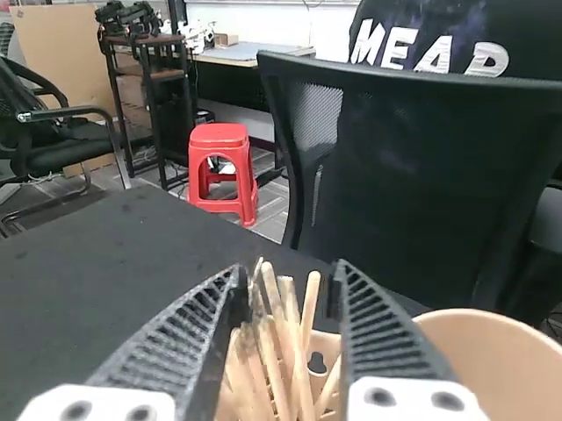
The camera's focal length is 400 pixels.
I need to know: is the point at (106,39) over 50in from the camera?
yes

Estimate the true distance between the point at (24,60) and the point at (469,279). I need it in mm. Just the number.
1705

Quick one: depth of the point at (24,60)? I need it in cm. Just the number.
154.0

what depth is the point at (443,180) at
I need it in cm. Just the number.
56.6

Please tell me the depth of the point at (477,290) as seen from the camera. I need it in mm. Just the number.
637

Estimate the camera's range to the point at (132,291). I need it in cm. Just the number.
43.8

